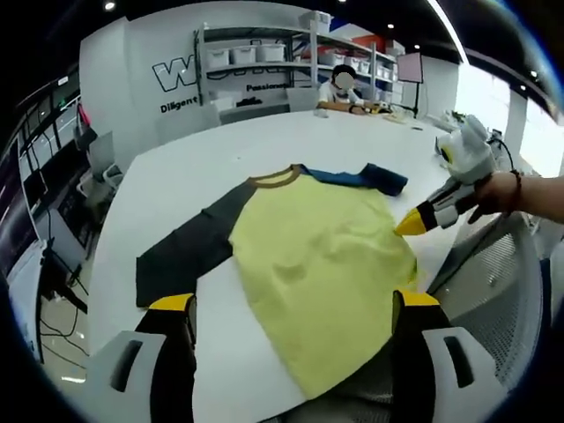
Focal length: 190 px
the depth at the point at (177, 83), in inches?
69in
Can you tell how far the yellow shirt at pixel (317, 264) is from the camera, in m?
0.26m
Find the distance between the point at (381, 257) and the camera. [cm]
26cm
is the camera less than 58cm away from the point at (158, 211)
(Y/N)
Y
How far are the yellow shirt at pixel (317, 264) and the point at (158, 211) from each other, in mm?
382mm
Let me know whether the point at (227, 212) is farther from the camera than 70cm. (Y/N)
N
